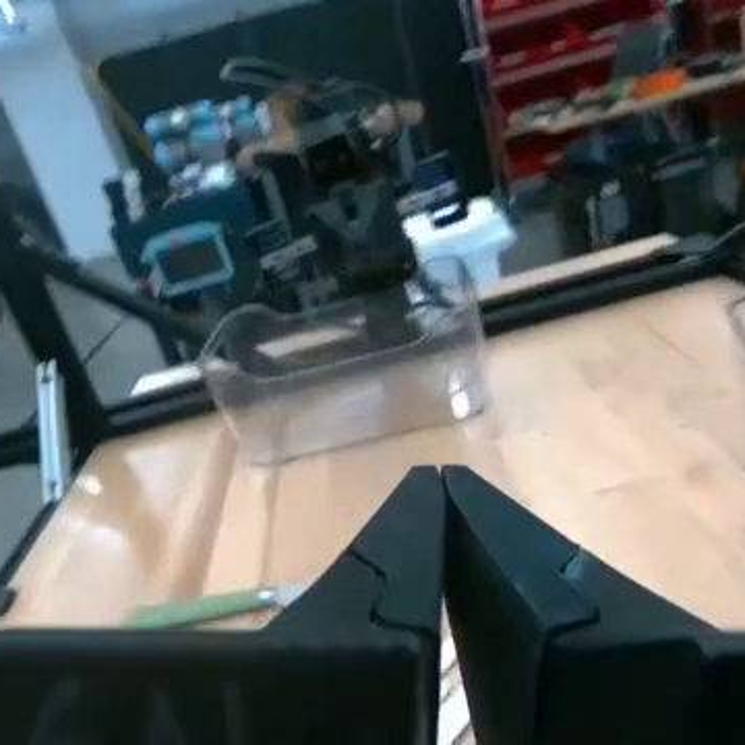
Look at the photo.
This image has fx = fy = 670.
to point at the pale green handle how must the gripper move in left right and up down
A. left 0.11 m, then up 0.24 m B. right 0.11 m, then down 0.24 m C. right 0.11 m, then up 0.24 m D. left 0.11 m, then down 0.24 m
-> D.
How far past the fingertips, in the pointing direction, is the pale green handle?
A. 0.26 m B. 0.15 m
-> A.
